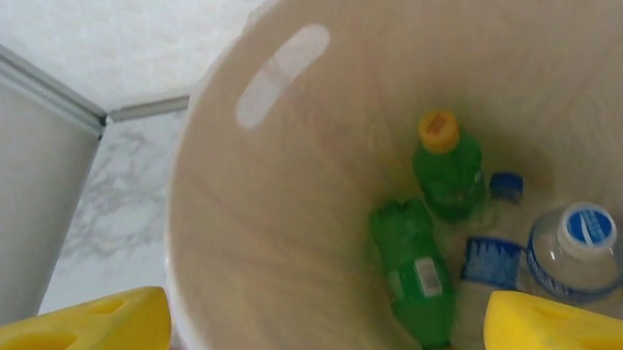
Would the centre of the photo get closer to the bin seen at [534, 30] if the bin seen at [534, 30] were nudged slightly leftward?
Yes.
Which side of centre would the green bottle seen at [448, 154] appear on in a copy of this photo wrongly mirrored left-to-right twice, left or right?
Right.
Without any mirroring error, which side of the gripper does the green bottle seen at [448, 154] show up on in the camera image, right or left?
Right.
